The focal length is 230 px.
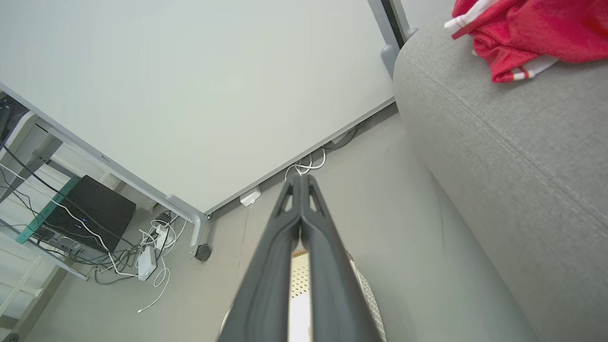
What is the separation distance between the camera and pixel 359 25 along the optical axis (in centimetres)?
62.2

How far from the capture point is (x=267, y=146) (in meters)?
0.842

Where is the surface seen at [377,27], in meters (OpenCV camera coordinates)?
(0.210, -0.392, 0.630)

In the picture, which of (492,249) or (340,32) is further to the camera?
(340,32)

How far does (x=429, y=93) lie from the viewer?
12.34 inches

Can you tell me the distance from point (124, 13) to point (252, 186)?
659 mm

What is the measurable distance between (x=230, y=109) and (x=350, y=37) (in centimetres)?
41.7

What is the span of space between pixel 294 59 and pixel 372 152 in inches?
15.04

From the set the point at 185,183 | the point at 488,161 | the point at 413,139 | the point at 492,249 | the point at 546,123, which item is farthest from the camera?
the point at 185,183

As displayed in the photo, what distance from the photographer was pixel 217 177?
3.002 ft

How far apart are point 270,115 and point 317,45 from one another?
25.4 cm

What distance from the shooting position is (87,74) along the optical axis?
632 millimetres

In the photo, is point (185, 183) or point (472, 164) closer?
point (472, 164)

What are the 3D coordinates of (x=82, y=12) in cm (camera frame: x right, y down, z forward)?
(-54.3, -39.1, 53.9)

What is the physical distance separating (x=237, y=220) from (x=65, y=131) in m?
0.664

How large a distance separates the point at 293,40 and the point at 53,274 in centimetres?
296.2

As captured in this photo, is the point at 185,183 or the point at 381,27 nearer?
the point at 381,27

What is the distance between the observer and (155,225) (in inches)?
53.66

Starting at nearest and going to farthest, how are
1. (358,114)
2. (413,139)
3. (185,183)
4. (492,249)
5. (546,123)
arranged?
(546,123)
(492,249)
(413,139)
(358,114)
(185,183)

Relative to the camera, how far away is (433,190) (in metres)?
0.569

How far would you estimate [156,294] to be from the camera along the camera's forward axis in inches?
39.75

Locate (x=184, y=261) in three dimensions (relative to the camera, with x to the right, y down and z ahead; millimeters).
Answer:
(-529, 415, 1039)

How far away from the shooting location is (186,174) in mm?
891
